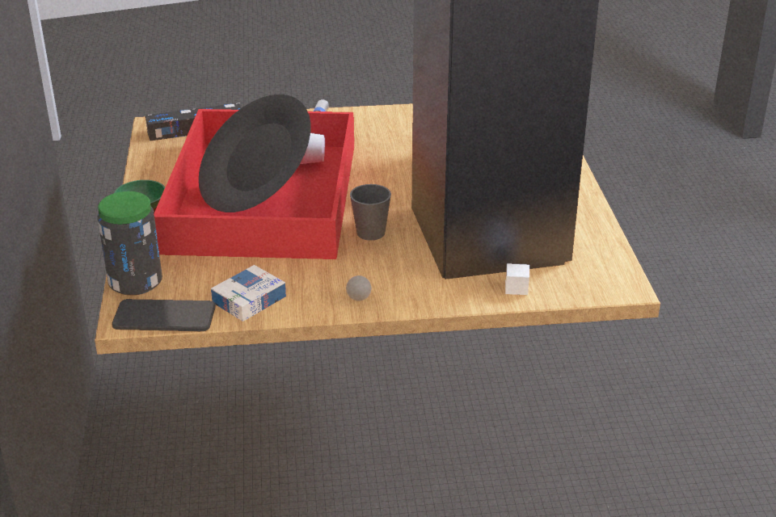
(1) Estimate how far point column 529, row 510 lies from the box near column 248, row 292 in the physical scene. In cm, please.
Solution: 87 cm
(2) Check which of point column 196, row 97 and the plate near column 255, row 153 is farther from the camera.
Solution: point column 196, row 97
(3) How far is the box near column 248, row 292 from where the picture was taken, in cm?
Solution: 177 cm
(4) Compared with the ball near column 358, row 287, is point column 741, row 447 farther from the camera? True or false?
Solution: true
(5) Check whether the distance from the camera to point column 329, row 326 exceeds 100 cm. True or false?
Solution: true
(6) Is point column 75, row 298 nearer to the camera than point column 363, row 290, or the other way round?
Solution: point column 363, row 290
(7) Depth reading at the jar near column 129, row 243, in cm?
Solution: 176 cm
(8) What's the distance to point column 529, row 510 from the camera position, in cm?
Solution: 232 cm
